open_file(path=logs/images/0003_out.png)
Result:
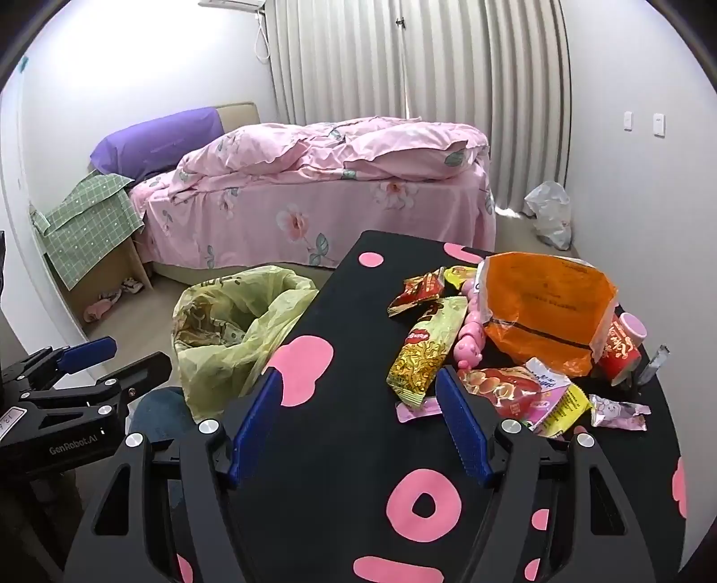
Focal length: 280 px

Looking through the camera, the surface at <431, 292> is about 11.5 inches away.
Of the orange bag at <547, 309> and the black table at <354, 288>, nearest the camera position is the orange bag.
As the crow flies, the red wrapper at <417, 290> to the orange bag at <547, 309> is 5.7 inches.
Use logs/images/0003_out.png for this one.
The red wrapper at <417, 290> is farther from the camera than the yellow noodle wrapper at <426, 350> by 2.4 inches.
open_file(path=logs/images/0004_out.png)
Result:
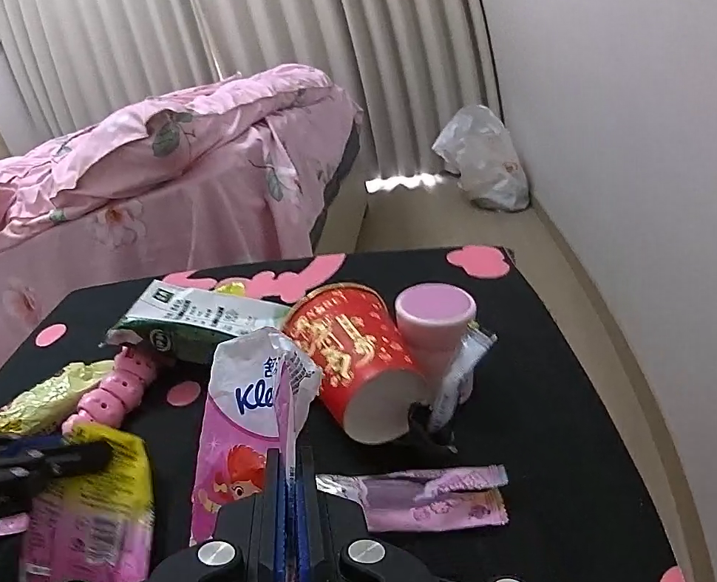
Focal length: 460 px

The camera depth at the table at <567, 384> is 11.5 inches.
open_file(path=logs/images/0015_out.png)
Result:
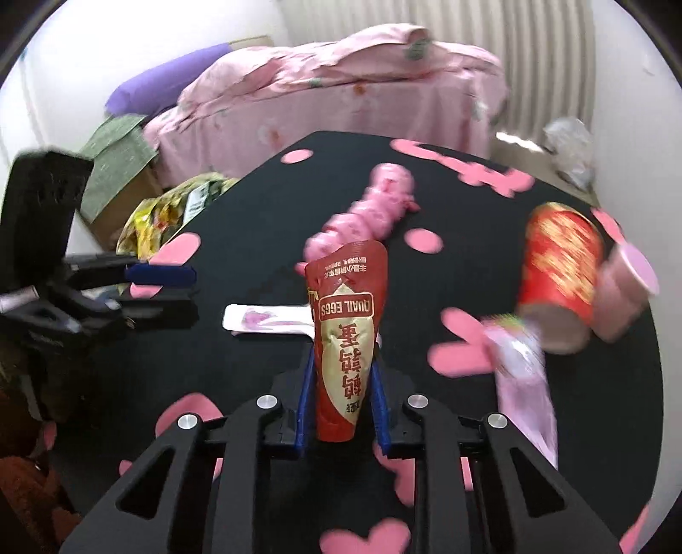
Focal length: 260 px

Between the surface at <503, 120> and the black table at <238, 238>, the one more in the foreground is the black table at <238, 238>.
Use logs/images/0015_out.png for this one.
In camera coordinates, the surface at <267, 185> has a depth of 11.5 inches.
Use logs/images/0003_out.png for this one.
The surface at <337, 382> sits 9.9 inches from the camera.
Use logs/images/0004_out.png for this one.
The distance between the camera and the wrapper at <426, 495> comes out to 7.9 inches.
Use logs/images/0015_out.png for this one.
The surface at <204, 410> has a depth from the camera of 5.3 inches.
